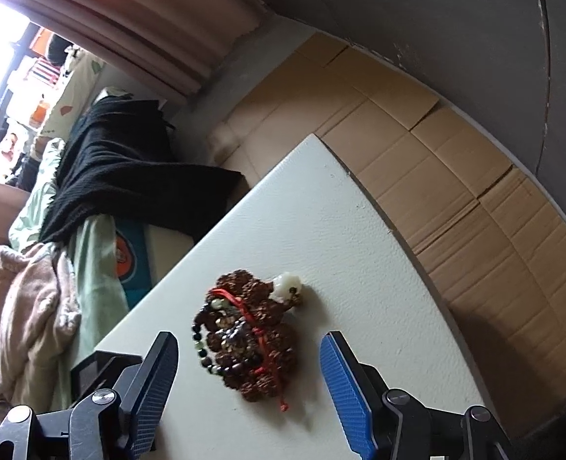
Tell me how far into the scene pixel <111, 138> sits, measured from the camera. (Unit: metres)
0.843 meters.
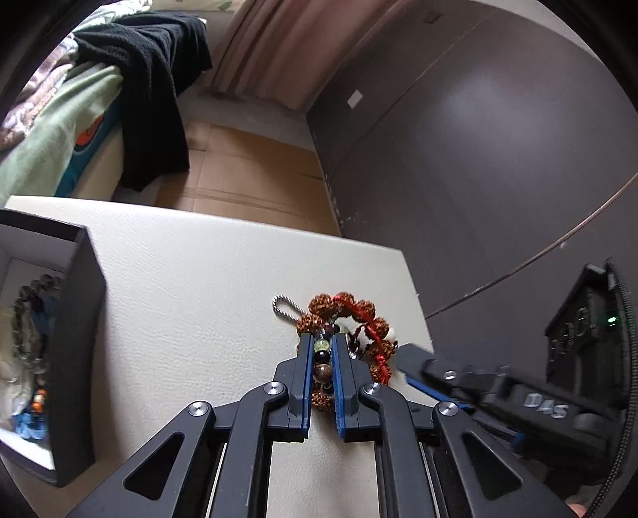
Tell me how far into the scene pixel <249, 112> sits, measured from the camera. (Unit: metres)
1.040 meters.
